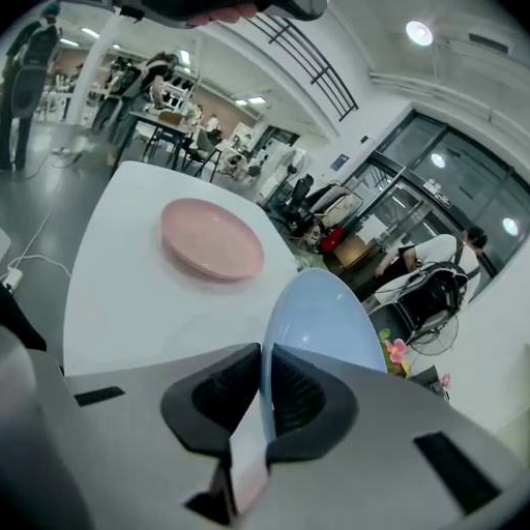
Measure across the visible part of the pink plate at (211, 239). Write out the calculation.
Physical span ≈ 24.2 cm
Edges: (161, 215), (262, 265)
Span in the image = √((262 − 161)² + (265 − 215)²) = 113 px
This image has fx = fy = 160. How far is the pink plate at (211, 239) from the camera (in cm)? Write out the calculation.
Depth = focal length × physical span ÷ span in the image = 160 × 24.2 ÷ 113 = 34.3 cm
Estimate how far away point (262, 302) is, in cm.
32.9
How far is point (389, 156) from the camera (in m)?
2.795
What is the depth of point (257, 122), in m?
5.297
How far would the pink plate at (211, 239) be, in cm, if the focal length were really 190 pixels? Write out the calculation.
Depth = focal length × physical span ÷ span in the image = 190 × 24.2 ÷ 113 = 40.7 cm
